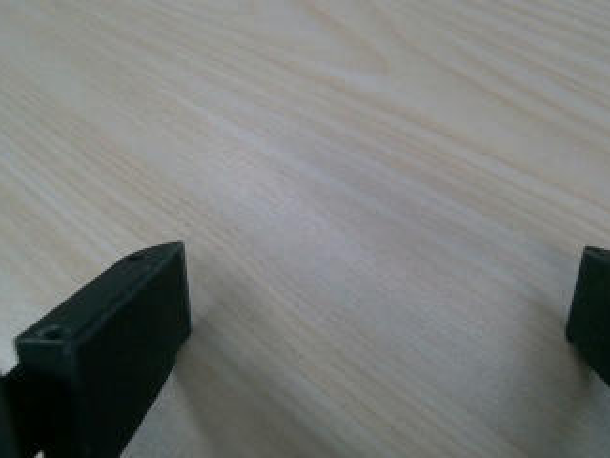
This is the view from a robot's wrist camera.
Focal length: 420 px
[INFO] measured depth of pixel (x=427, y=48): 142 millimeters
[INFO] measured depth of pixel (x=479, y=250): 106 millimeters
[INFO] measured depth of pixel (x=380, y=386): 93 millimeters
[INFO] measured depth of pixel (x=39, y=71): 148 millimeters
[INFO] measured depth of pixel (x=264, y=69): 142 millimeters
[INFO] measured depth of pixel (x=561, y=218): 109 millimeters
